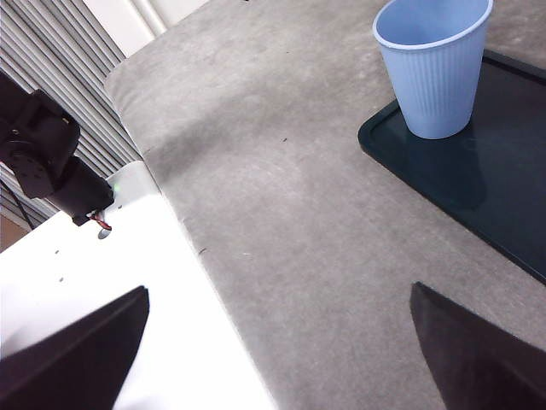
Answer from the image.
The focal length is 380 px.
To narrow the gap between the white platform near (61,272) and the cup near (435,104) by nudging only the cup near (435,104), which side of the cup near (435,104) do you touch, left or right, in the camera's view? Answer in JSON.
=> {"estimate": "right"}
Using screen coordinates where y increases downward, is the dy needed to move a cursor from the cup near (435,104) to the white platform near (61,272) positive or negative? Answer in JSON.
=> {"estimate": "positive"}
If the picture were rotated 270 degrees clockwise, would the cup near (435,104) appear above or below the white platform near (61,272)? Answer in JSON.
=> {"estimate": "above"}
